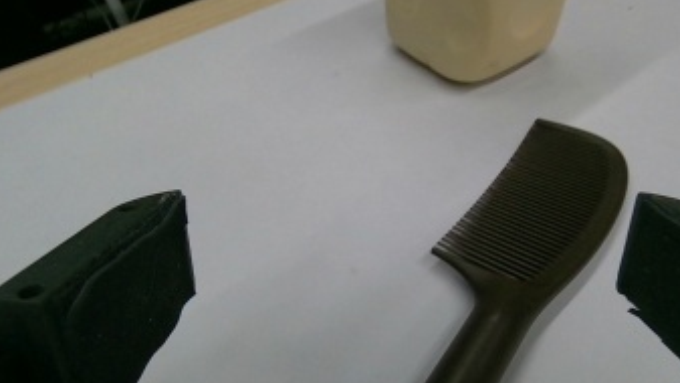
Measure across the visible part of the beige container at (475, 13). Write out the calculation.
Physical span ≈ 9.6 cm
Opposite edges: (388, 23), (557, 23)
Span in the image = 557 - 388 = 169 px
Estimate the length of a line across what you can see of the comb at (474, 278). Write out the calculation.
Physical span ≈ 4.4 cm
Opposite edges: (432, 250), (534, 319)
Span in the image = √((534 - 432)² + (319 - 250)²) = 123 px
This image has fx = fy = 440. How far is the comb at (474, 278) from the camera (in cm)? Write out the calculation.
Distance = focal length · physical span / span in the image = 440 · 4.4 / 123 = 15.7 cm
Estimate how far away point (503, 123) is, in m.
0.228
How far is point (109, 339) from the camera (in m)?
0.067
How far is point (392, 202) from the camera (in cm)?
19.8
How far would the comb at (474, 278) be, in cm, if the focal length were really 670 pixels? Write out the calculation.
Distance = focal length · physical span / span in the image = 670 · 4.4 / 123 = 24.0 cm
